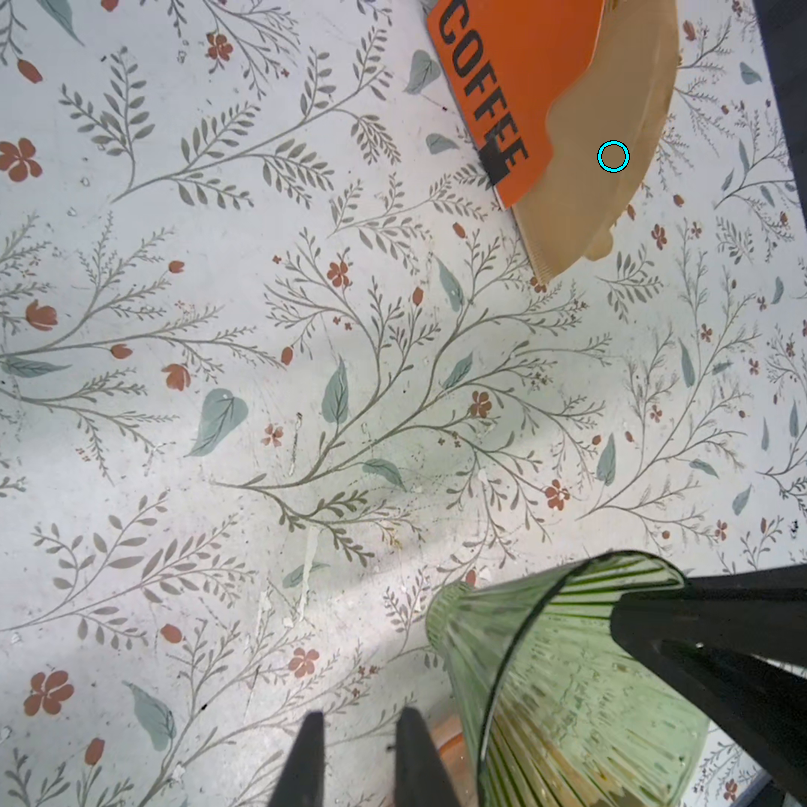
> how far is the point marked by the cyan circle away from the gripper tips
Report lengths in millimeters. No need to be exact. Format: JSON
{"result_mm": 273}
